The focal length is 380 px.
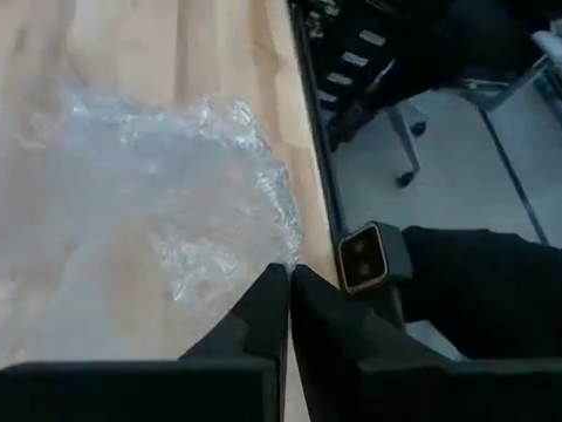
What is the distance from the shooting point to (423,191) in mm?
1708

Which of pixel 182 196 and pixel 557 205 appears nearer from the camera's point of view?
pixel 182 196

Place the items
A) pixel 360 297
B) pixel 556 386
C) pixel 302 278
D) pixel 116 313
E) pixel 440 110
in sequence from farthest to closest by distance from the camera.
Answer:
pixel 440 110, pixel 360 297, pixel 116 313, pixel 302 278, pixel 556 386

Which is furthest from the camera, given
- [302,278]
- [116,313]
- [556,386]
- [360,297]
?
[360,297]

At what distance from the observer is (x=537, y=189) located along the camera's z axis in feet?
7.17

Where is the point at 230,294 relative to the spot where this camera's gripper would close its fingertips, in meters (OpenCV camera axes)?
(-0.039, 0.039, 0.156)

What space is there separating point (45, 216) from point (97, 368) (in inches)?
9.17

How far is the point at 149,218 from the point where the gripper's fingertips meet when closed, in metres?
0.18

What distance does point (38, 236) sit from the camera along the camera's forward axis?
218 mm

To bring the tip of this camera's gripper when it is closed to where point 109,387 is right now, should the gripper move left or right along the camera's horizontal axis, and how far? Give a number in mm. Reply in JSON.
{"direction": "left", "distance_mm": 18}

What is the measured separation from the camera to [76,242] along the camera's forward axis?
0.748ft

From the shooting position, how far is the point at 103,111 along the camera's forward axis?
0.929 ft

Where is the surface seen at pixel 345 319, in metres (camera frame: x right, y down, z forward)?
(0.012, 0.020, 0.070)

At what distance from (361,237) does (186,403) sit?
0.938ft

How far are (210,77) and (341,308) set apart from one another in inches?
13.17

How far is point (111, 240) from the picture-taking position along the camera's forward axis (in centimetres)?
24.0

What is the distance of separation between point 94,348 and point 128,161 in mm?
134

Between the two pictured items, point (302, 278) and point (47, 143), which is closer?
point (302, 278)

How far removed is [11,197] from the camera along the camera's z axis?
220mm

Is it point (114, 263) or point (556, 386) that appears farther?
point (114, 263)

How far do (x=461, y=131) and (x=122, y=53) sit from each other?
85.98 inches

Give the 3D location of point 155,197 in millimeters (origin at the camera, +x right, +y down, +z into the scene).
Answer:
(-92, -10, 271)

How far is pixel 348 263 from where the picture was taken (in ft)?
1.04

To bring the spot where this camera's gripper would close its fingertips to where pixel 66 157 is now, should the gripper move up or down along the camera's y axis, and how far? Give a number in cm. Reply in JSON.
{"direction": "up", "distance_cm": 5.7}

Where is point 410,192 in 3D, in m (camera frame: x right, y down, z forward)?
(0.547, -0.077, 1.654)

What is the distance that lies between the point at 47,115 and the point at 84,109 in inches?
1.06

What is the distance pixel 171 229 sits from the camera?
0.873ft
